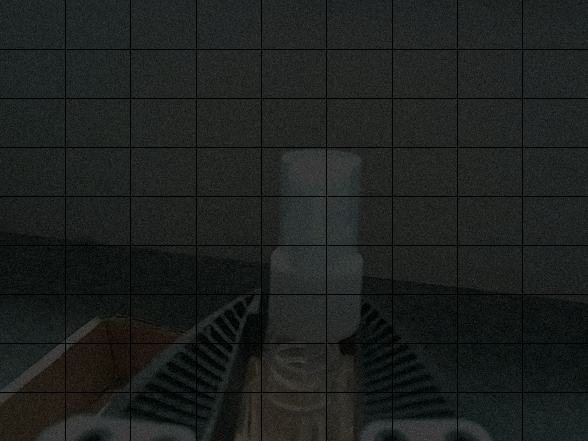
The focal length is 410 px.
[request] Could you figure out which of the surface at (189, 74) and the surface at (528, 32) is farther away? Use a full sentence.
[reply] Of the surface at (189, 74) and the surface at (528, 32), the one with the larger depth is the surface at (189, 74).
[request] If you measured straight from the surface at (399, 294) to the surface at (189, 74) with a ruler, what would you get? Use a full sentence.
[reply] distance from the surface at (399, 294) to the surface at (189, 74) is roughly 22.8 cm
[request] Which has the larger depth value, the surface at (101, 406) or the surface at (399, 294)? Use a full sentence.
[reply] Measured from the camera, the farther of the surface at (101, 406) and the surface at (399, 294) is the surface at (399, 294).
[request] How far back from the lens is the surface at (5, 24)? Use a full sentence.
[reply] Judging by eye, the surface at (5, 24) is 30.6 cm from the camera.
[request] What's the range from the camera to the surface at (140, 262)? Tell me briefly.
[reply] The depth of the surface at (140, 262) is 34.9 cm.
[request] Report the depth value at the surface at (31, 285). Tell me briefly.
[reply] The scene depth at the surface at (31, 285) is 31.0 cm.
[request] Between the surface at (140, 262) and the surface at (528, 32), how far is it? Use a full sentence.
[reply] Between the surface at (528, 32) and the surface at (140, 262), the distance is 33.0 cm.
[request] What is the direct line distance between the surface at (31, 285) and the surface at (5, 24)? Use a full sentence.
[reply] The segment joining the surface at (31, 285) and the surface at (5, 24) has a length of 19.6 cm.
